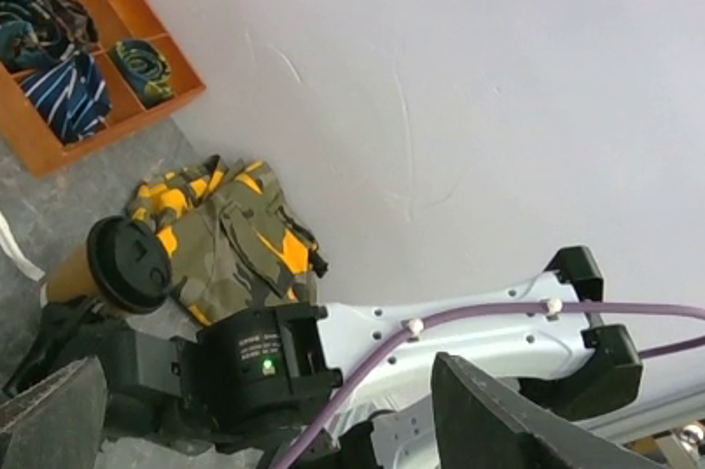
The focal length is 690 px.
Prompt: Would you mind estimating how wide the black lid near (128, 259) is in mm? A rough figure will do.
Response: 67 mm.

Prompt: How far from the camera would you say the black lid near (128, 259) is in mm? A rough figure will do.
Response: 562 mm.

